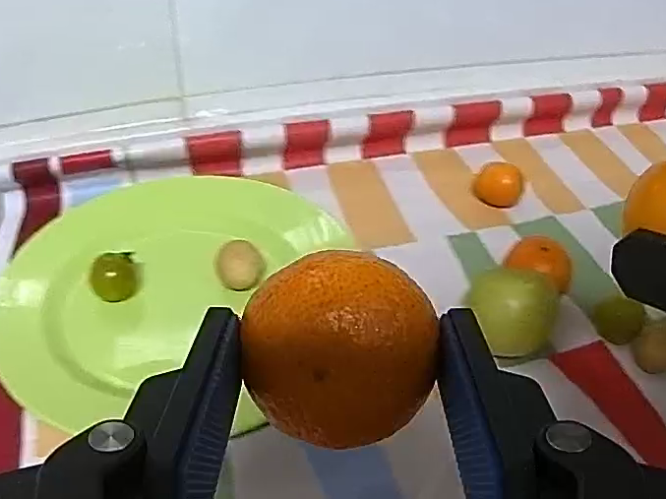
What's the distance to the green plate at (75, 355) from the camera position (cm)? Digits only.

29.6

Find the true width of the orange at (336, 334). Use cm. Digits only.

3.7

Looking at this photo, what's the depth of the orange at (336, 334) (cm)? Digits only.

10.6

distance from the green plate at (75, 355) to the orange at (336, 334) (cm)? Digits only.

24.9

